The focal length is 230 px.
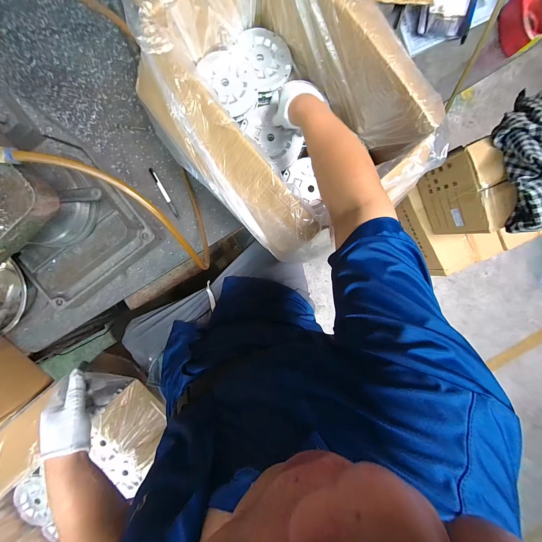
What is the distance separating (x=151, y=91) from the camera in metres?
0.413

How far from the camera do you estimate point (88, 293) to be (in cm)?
57.4

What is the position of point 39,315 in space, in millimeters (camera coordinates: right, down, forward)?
(-603, 117, 602)

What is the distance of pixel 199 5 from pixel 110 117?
0.333 meters

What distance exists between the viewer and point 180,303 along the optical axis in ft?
2.117

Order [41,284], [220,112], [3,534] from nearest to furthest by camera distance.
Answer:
[220,112] < [41,284] < [3,534]

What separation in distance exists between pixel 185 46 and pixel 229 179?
26.6cm

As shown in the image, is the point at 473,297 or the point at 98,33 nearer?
the point at 98,33

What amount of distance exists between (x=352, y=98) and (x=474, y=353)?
1.663 feet

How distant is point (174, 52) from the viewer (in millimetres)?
350

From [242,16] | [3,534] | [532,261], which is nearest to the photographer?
[242,16]

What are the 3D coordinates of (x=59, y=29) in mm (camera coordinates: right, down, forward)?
(-498, -567, 544)

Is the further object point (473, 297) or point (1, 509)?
point (473, 297)

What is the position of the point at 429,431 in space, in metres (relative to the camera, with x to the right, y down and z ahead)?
(0.104, 0.106, 0.152)

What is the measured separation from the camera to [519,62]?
1164mm

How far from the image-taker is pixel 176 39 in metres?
0.409

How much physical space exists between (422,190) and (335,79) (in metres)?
0.539

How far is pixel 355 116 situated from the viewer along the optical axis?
49.8cm

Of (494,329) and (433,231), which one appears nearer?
(433,231)

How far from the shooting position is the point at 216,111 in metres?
0.370

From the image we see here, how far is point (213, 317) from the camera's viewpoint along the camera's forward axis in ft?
1.808

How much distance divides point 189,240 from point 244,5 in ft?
1.615

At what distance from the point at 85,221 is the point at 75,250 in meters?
0.072
